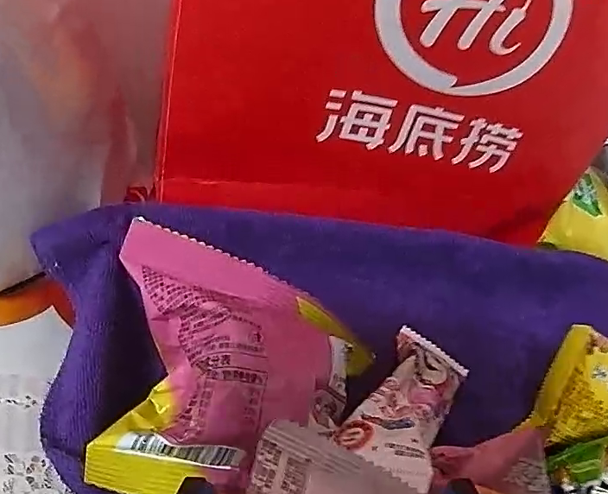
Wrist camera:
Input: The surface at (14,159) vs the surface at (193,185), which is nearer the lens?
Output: surface at (14,159)
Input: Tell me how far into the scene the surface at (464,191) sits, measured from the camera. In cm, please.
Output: 25.8
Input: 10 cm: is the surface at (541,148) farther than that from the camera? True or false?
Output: true
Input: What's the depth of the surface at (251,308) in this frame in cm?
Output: 16.7
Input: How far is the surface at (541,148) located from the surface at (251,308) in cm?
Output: 17.0
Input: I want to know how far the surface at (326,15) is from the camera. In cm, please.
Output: 18.6
